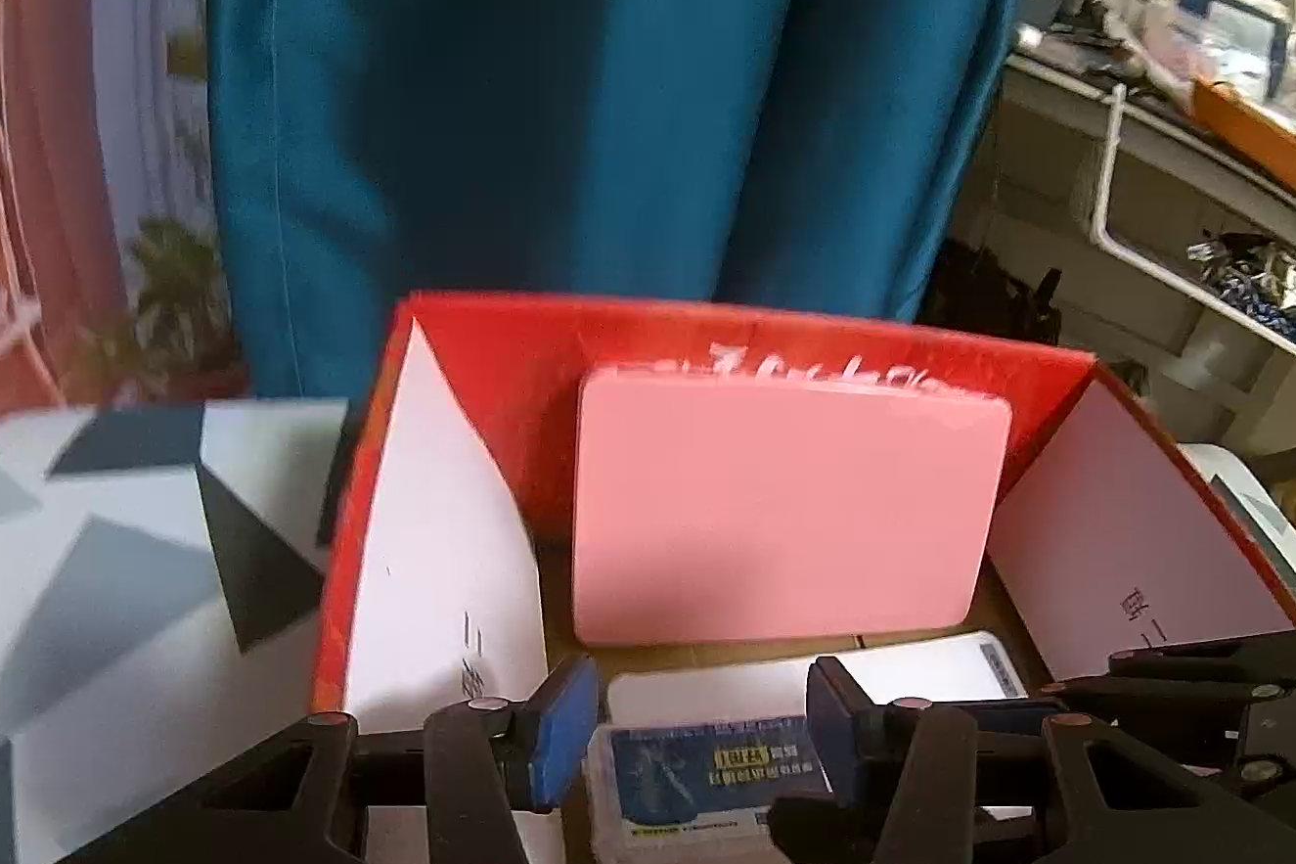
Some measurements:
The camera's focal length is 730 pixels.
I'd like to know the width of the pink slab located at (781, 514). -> 11.0 centimeters, roughly.
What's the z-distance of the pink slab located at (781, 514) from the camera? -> Close to 28.0 centimeters.
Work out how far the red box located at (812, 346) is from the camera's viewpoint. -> About 27.6 centimeters.
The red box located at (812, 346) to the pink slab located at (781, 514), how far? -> About 6.6 centimeters apart.
